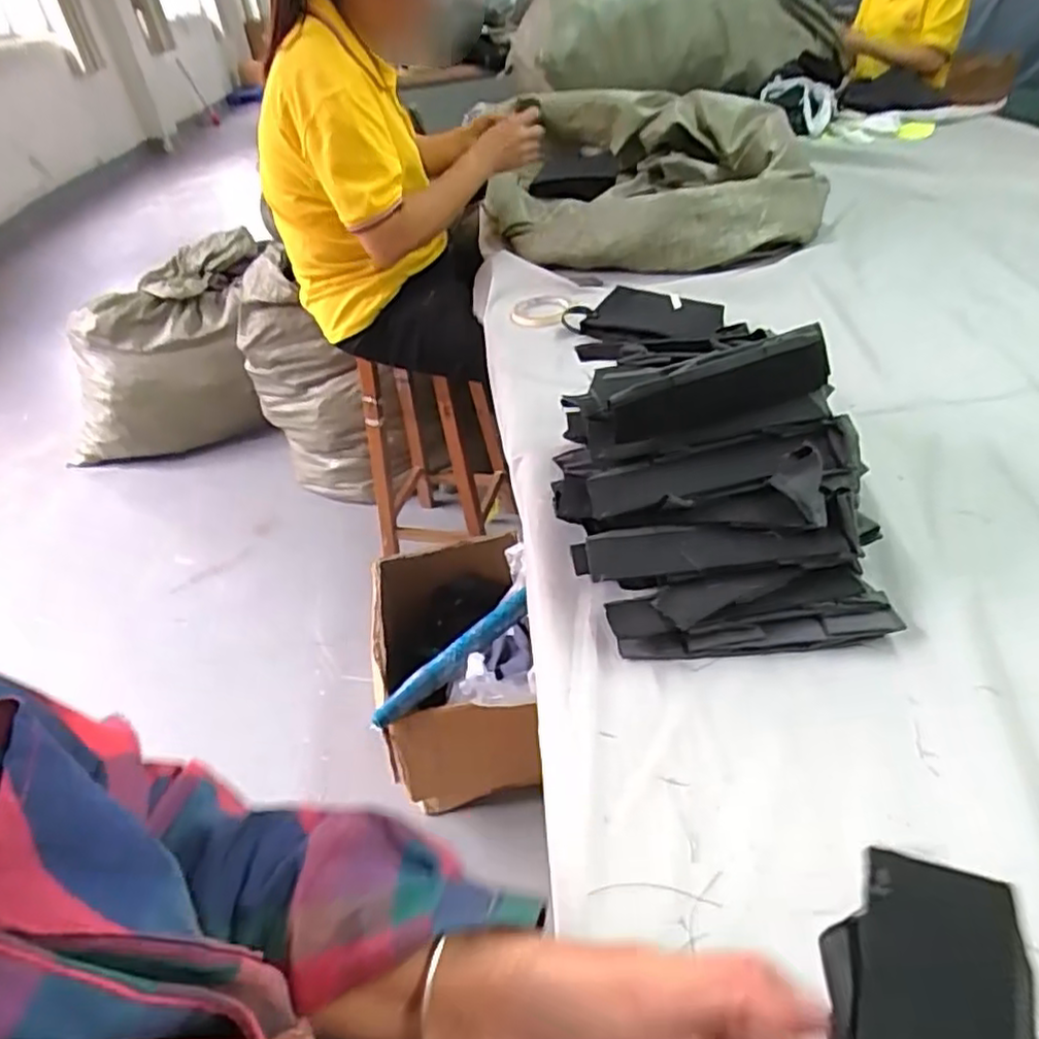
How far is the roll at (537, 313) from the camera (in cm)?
106.1
